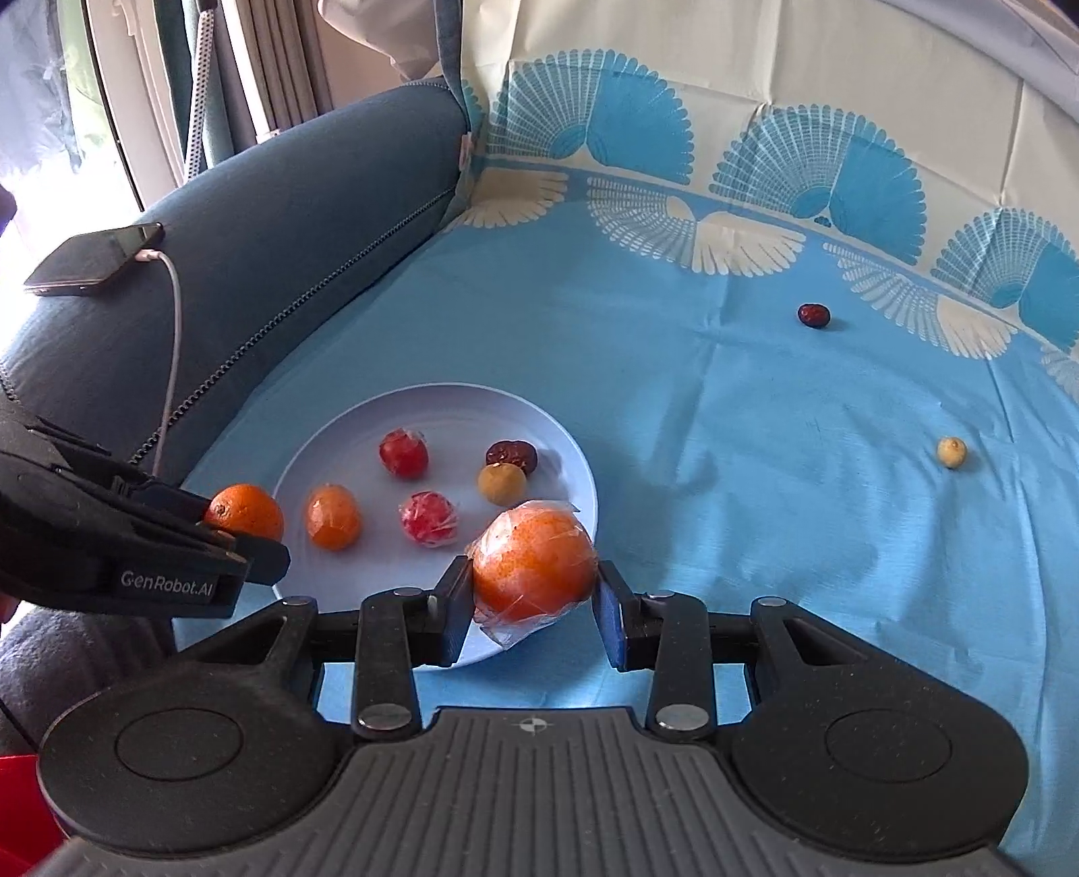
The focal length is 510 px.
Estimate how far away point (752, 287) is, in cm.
45.0
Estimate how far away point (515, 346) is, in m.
0.40
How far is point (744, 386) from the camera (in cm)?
36.8
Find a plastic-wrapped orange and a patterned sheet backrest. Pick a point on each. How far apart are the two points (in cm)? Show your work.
Plastic-wrapped orange: pixel (535, 565), depth ≈ 12.4 cm
Patterned sheet backrest: pixel (776, 88), depth ≈ 40.8 cm
Gap across the image ≈ 51.1 cm
Depth gap = 40.8 − 12.4 = 28.4 cm
Straight-line distance = √(gap across the image² + depth gap²) = √(51.1² + 28.4²) = 58.5 cm
